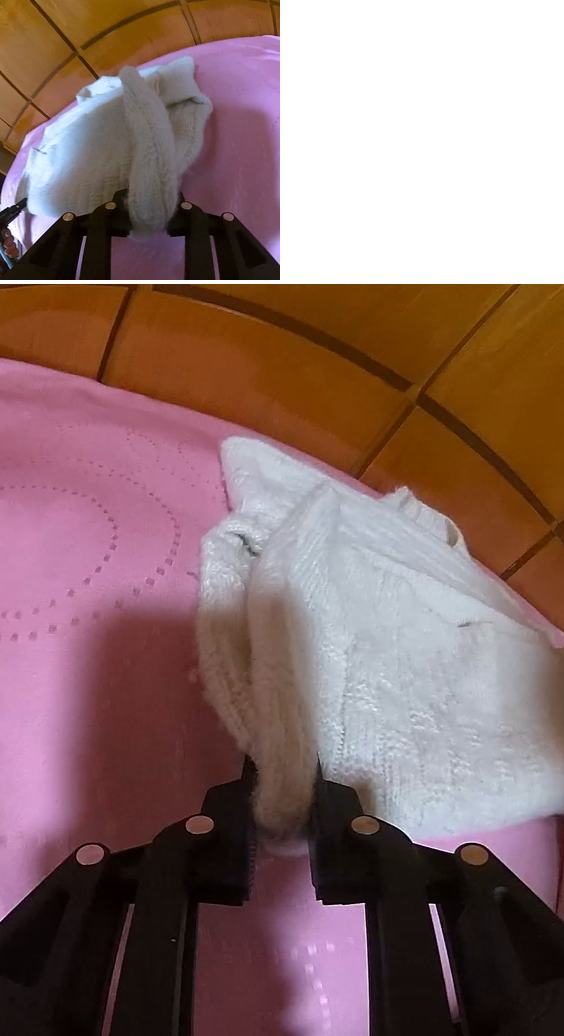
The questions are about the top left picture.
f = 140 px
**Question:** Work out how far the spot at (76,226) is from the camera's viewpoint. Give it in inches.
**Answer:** approximately 2.6 in

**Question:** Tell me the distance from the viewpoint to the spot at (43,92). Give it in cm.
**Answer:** approximately 48.7 cm

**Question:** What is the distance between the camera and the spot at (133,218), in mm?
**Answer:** approximately 76 mm

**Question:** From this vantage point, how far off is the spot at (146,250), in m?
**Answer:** approximately 0.114 m

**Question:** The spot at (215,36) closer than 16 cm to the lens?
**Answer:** no

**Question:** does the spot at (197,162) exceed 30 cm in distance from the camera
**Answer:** no

